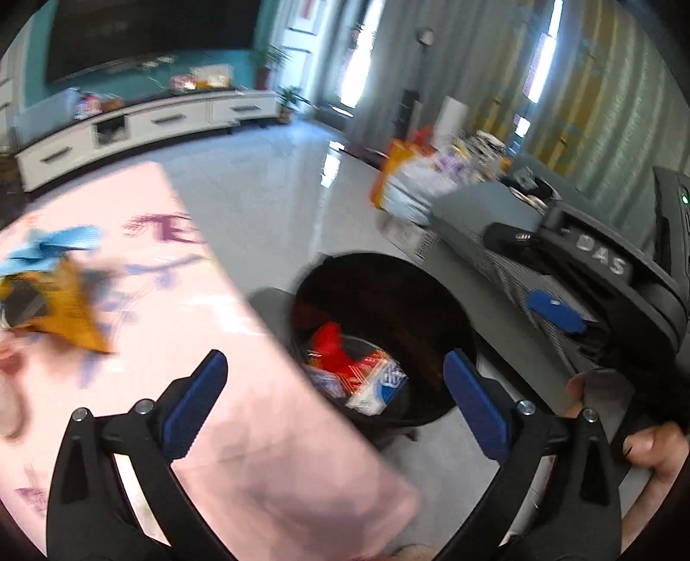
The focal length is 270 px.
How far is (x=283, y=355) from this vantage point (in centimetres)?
22.8

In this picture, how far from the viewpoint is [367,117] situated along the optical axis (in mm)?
1932

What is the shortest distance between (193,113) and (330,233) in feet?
4.61

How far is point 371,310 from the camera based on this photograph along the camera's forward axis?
0.41 meters

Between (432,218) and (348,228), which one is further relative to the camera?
(348,228)

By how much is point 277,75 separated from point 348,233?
6.061ft

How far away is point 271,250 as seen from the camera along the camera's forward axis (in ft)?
3.11

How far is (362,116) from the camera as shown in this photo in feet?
6.40

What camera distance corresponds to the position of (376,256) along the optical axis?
0.35 m

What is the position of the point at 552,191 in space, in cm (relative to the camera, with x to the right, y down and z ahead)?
(96.2, -37.9, 83.3)

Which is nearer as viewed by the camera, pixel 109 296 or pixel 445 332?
pixel 109 296

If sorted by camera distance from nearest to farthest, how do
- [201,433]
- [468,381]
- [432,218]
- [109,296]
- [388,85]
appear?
[468,381] → [201,433] → [109,296] → [432,218] → [388,85]

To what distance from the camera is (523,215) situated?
0.74 metres

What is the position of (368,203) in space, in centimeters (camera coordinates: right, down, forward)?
(17.8, -39.2, 136.5)

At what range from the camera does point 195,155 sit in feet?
4.61

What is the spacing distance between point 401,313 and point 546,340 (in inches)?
20.11

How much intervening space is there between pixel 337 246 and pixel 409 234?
0.30 meters

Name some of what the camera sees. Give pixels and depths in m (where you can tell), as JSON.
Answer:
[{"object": "white TV cabinet", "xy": [142, 126], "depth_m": 1.177}, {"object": "pink-covered counter", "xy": [130, 266], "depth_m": 0.245}, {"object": "blue scrap", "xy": [55, 241]}, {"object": "yellow wrapper", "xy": [71, 303]}, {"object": "black trash bin", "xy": [437, 310], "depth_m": 0.345}]
